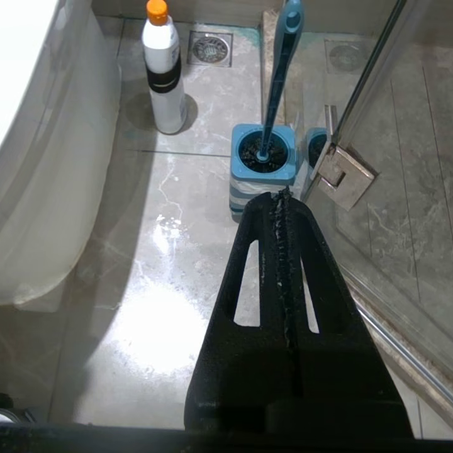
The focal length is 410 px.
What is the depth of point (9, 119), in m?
0.364
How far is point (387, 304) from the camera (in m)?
0.664
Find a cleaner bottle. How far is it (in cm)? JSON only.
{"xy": [160, 33], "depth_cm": 63.5}
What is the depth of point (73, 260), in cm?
69.0
